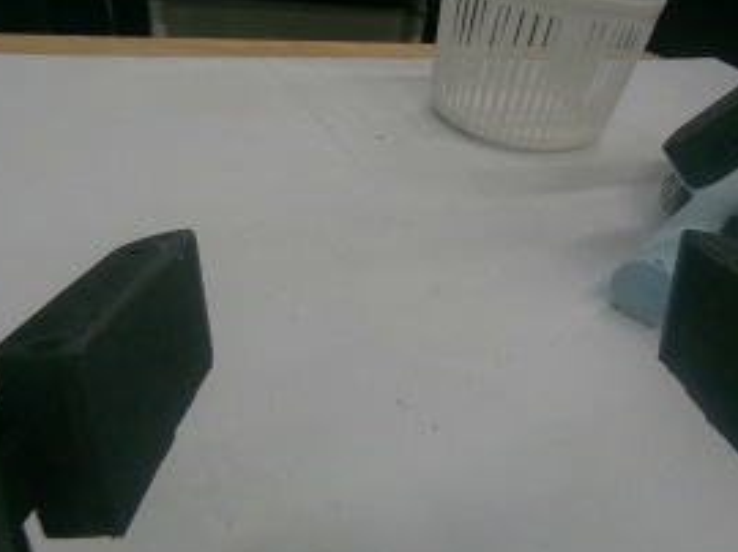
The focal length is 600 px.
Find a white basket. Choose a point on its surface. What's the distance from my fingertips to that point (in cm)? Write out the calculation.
Where the fingertips would meet: pixel (434, 278), depth ~ 10.8 cm
White basket: pixel (542, 36), depth ~ 32.8 cm
Ahead = object depth - fingertip depth = 32.8 - 10.8 = 22.0 cm
Right of the fingertips ~ 7.0 cm
Down from the fingertips ~ -14.4 cm
Distance = sqrt(ahead**2 + right**2 + down**2) = sqrt(22.0**2 + 7.0**2 + (-14.4)**2) = 27.2 cm
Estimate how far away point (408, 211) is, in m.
0.295
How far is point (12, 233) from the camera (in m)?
0.226
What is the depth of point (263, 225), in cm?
26.2
